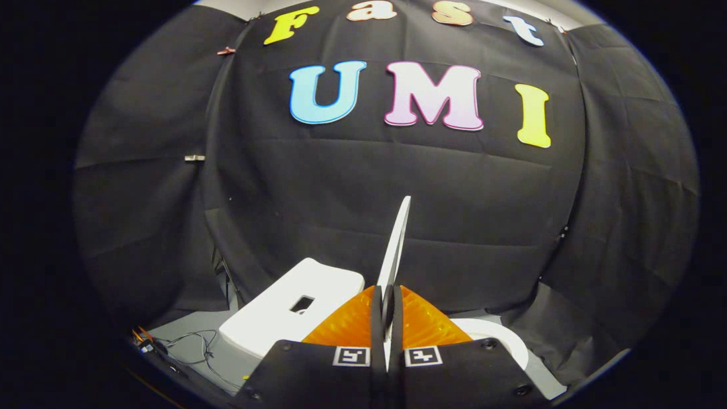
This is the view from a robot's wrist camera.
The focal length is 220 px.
<question>From this vantage point, how far off is pixel (389, 130)? Tell me briefly.</question>
<answer>Somewhere near 67.5 centimetres.</answer>
<question>Locate a dark cloth wall and estimate the distance from the camera (cm).</question>
<answer>(489, 209), 65.1 centimetres</answer>
<question>depth from camera for pixel (368, 244)
Answer in a sentence.</question>
<answer>Its depth is about 79.4 centimetres.</answer>
